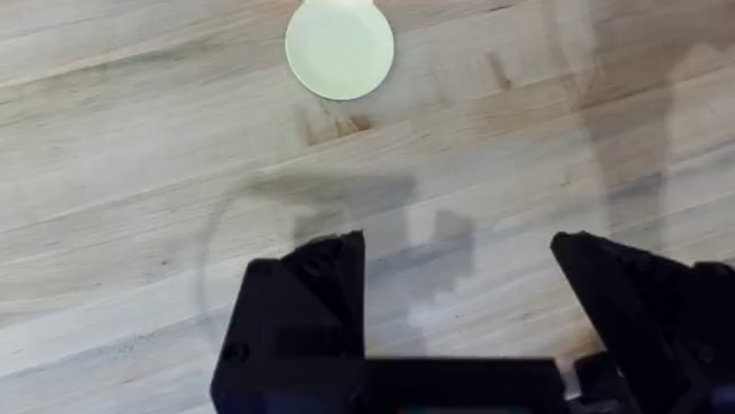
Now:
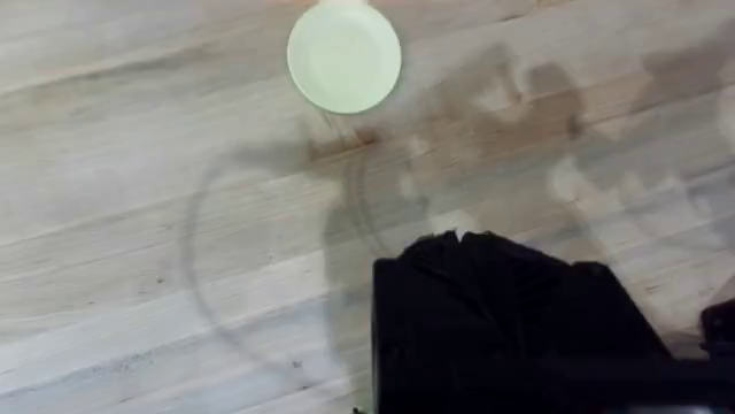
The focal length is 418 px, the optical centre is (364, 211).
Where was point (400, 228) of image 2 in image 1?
[395, 210]
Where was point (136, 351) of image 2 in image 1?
[140, 331]
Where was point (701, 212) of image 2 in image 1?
[692, 194]
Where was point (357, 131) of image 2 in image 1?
[353, 117]
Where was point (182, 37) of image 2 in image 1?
[185, 30]
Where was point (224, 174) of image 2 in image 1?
[225, 159]
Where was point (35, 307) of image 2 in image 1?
[44, 288]
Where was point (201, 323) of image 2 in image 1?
[201, 305]
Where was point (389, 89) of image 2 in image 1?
[383, 76]
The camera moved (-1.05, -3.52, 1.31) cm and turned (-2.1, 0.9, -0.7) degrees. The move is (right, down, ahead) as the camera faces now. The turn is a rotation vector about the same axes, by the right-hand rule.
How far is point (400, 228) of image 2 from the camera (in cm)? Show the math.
Match in image 1: (395, 210)
Lens distortion: small
Corrected for the turn = (395, 210) rotated by (2.1, -0.9, 0.7) degrees = (389, 195)
Parallax in y = 195 - 228 = -33 px
Pixels from centre = 195 - 211 = -16 px
Depth = (focal length × move down - pixels from centre × move ahead) / parallax = (418 × (-3.52) - (-16) × 1.31) / (-33) = (-1471.36 - (-20.96)) / (-33) = -1450.4 / (-33) = 44.0 cm
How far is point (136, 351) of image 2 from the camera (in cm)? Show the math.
Match in image 1: (140, 331)
Lens distortion: small
Corrected for the turn = (140, 331) rotated by (2.1, -0.9, 0.7) degrees = (132, 313)
Parallax in y = 313 - 351 = -38 px
Pixels from centre = 313 - 211 = 102 px
Depth = (focal length × move down - pixels from centre × move ahead) / parallax = (418 × (-3.52) - 102 × 1.31) / (-38) = (-1471.36 - 133.62) / (-38) = -1604.98 / (-38) = 42.2 cm
